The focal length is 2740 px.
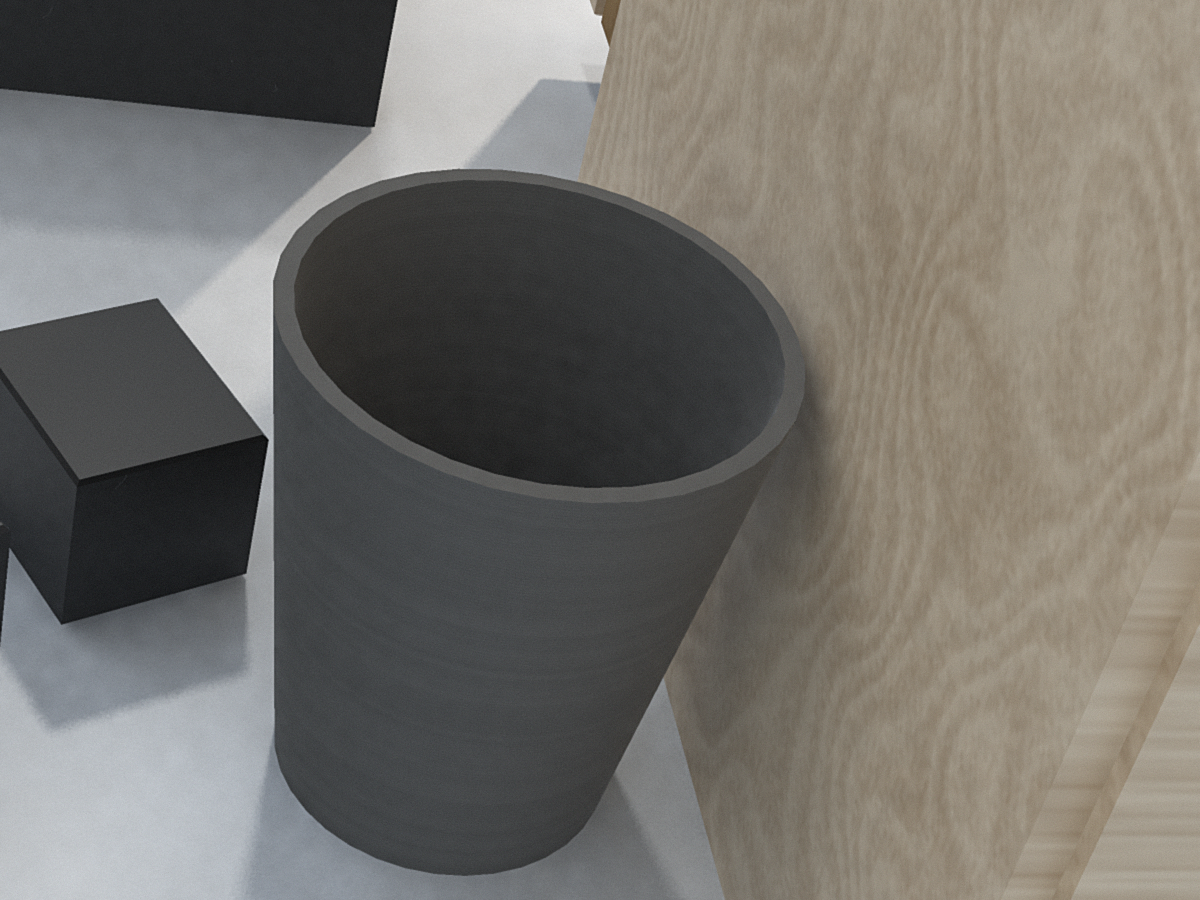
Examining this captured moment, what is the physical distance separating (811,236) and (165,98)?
0.683 ft

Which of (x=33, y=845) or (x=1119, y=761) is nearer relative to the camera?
(x=1119, y=761)

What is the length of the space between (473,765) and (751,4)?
12.9 centimetres

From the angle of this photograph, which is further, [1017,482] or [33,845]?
[33,845]

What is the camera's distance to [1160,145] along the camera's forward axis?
0.976ft

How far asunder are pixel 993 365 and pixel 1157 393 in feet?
0.145

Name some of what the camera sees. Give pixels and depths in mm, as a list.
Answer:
- block [122,461]: 433 mm

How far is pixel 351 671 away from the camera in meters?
0.396

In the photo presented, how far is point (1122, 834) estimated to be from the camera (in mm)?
320

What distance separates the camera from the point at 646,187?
0.489 m

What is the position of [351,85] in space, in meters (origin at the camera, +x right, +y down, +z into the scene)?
(-0.052, -0.076, 0.572)

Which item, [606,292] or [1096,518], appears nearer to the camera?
[1096,518]

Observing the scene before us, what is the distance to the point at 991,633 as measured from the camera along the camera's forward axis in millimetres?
335

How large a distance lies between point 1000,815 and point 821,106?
120 mm

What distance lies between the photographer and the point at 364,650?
15.40 inches

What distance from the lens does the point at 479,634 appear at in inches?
14.97

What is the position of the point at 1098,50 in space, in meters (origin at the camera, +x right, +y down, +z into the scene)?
(0.057, -0.046, 0.313)

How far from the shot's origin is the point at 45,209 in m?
0.534
